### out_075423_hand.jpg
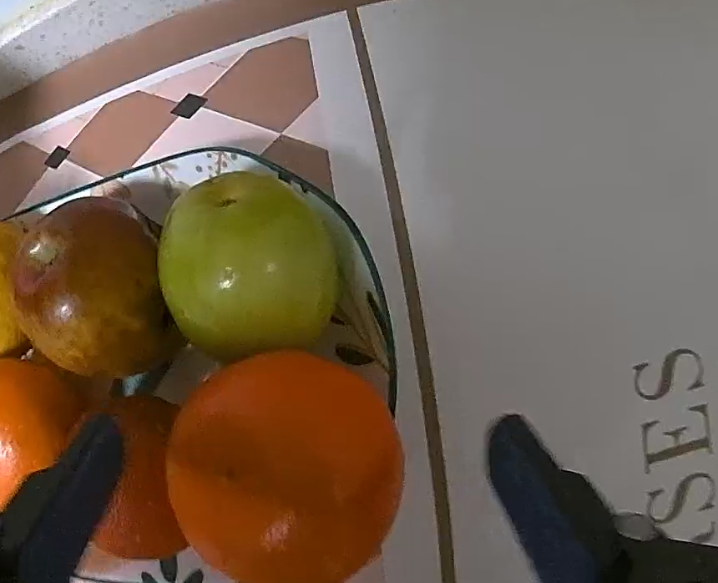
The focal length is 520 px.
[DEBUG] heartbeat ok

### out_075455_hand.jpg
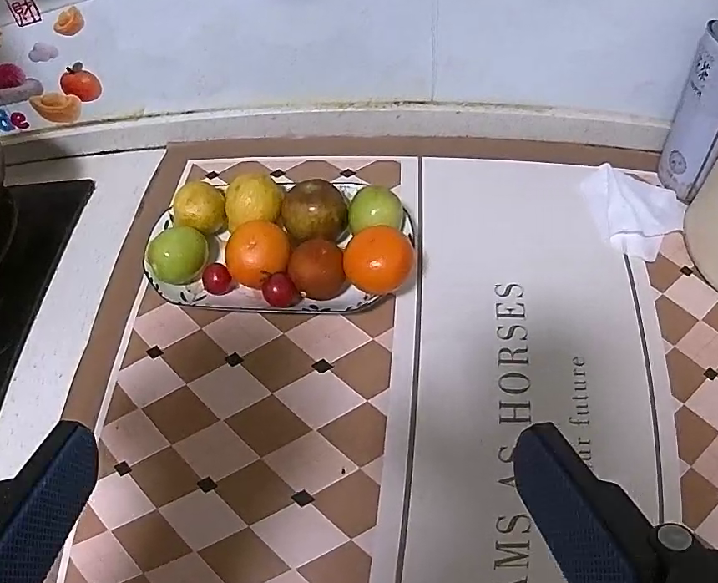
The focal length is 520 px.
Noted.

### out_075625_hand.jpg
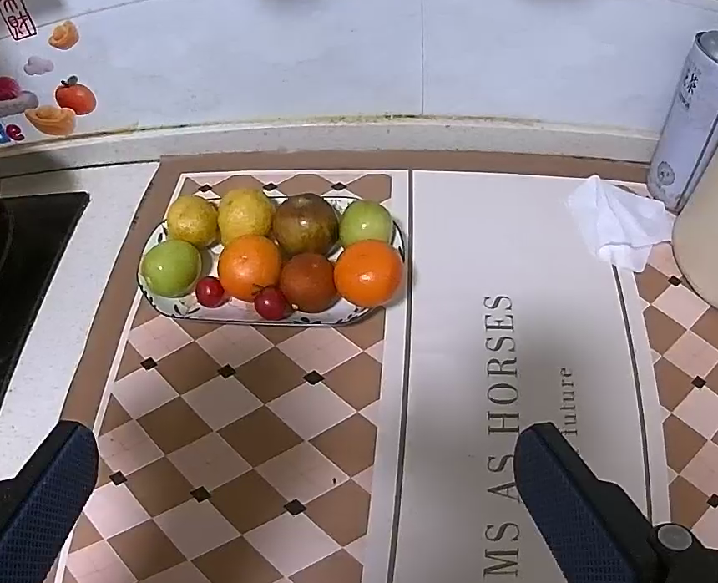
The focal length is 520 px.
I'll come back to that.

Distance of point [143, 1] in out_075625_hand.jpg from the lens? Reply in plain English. Roughly 18.0 in from the viewpoint.
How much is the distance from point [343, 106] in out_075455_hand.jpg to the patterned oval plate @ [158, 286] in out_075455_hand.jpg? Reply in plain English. Estimated: 11.7 in.
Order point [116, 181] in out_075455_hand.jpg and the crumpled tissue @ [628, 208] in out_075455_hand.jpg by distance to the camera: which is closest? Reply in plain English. The crumpled tissue @ [628, 208] in out_075455_hand.jpg is closest.
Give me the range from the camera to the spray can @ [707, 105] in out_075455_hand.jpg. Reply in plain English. It's 16.8 in away.
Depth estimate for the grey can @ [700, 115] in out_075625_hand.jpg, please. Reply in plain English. Roughly 17.1 in from the viewpoint.
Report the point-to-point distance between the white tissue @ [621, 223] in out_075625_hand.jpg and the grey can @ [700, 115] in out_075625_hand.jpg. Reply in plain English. Around 6.1 in, point to point.
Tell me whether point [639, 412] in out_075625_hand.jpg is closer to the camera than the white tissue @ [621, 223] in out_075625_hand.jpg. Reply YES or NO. YES
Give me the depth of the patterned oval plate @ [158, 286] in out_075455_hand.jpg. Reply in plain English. Maybe 18.8 in.
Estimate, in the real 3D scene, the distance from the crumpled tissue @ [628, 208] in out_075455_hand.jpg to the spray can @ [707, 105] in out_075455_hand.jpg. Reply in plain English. Looks like 6.0 in.
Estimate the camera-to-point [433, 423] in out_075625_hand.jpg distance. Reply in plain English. Maybe 16.9 in.
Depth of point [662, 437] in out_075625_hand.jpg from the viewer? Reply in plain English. I'd estimate 15.8 in.
